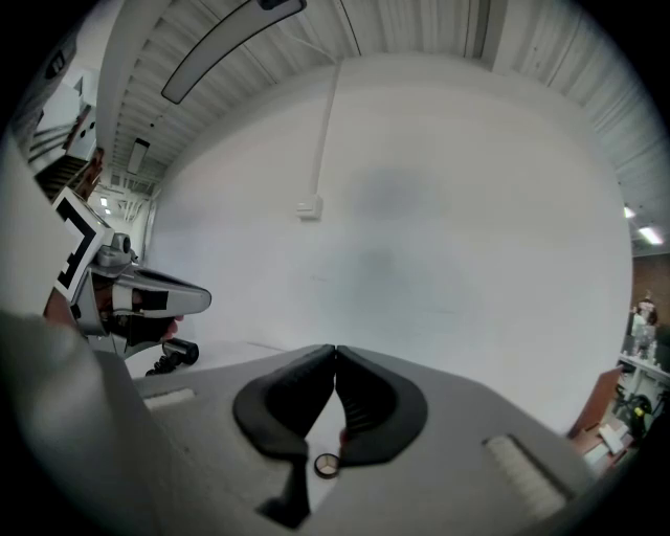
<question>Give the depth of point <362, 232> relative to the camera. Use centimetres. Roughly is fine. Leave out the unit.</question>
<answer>52</answer>
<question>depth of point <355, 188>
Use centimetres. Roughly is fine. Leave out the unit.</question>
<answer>54</answer>
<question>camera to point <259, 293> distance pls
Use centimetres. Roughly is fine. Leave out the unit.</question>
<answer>66</answer>
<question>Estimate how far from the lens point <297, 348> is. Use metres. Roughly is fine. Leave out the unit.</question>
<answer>0.58</answer>
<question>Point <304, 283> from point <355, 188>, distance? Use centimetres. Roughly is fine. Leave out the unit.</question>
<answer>40</answer>
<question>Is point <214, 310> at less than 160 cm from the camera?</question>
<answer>yes</answer>
